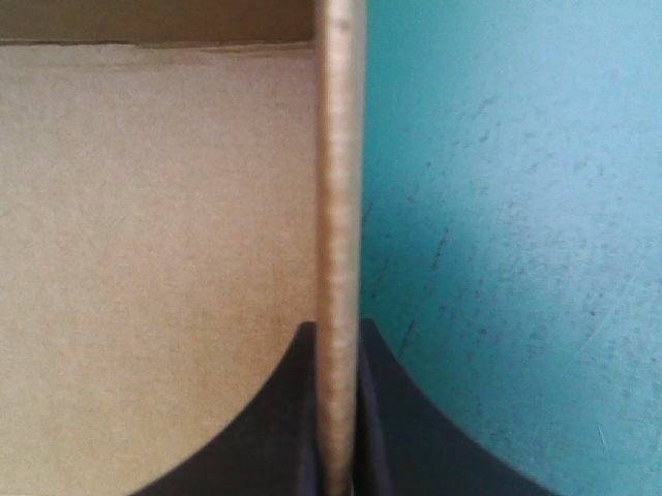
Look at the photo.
The actual distance between point (98, 114) and point (542, 119) is close to 217mm.
Comparing point (370, 426) with point (542, 119), the nearer to the camera is point (370, 426).
From the viewpoint of this photo, point (569, 302) is 255mm away.
The camera depth at point (650, 296) is 243mm.
Between point (98, 114) and point (542, 331), the object deeper in the scene is point (542, 331).
Measured from the camera, point (566, 36) is 278mm away.
The estimated distance from point (370, 426) to point (542, 331) is 207mm.
As the crow flies, point (650, 296) to point (566, 36) is 141mm.
